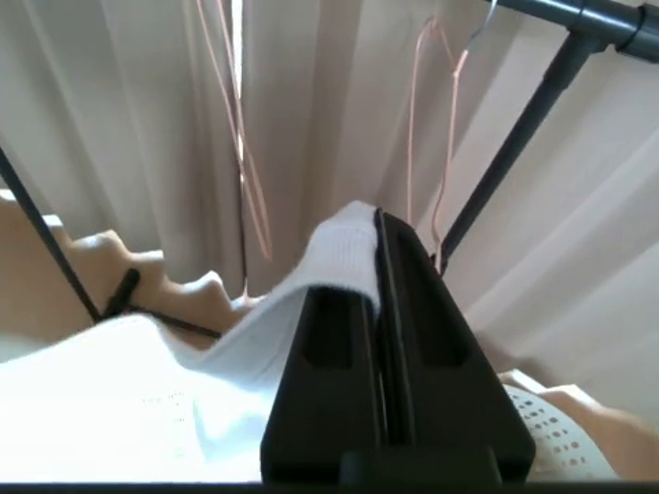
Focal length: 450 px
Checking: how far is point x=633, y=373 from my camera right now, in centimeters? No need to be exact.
about 119 cm
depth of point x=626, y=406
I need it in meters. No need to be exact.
about 1.36 m
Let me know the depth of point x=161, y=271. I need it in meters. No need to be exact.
about 1.48 m
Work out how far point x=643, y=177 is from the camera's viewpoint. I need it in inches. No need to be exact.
about 27 in
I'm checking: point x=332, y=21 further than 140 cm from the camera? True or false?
false
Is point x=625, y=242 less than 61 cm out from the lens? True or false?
false
